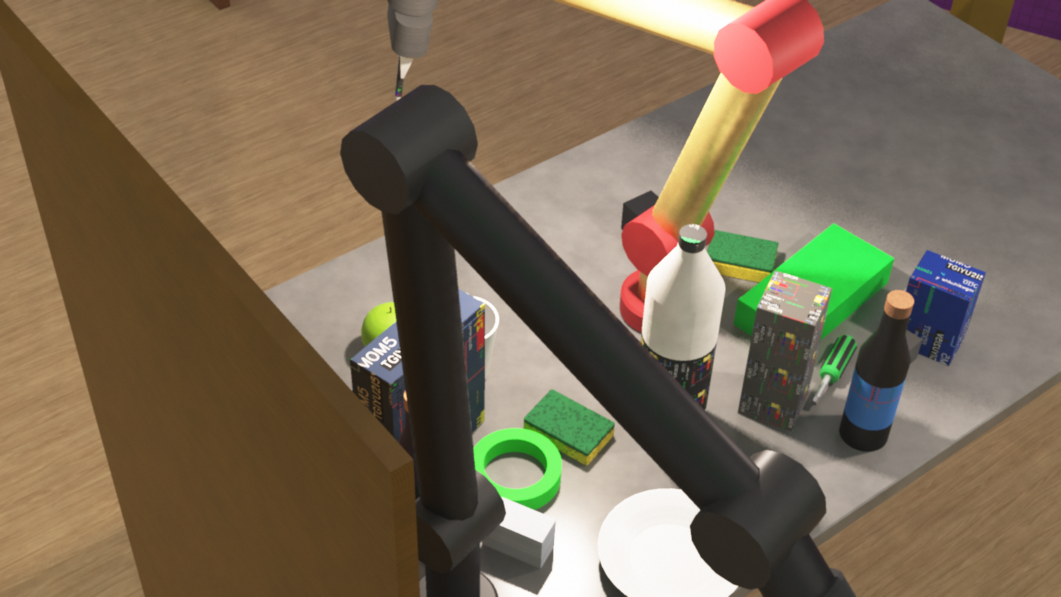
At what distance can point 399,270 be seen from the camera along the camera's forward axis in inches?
49.35

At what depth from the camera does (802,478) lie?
3.820ft

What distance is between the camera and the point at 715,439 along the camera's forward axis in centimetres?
115.9

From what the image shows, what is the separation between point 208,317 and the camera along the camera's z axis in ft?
4.277

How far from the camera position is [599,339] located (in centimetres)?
115.9

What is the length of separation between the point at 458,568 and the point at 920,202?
992 millimetres

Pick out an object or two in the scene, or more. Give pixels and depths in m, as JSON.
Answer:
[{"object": "sponge", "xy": [743, 255], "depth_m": 2.017}, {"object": "screwdriver", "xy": [835, 364], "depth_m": 1.880}]

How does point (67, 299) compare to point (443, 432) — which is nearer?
point (443, 432)

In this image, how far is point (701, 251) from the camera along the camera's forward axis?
1626 mm

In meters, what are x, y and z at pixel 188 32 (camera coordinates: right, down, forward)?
(-0.932, -0.725, 4.041)

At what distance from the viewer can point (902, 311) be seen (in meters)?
1.664

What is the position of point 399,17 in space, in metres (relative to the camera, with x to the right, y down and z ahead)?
(-0.180, -0.384, 2.029)

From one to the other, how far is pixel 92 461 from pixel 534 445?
148.6 centimetres

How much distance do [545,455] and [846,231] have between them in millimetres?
565

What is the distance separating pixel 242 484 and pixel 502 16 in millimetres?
2853

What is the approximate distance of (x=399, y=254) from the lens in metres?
1.241

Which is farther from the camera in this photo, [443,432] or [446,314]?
[443,432]

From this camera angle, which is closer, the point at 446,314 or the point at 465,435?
the point at 446,314
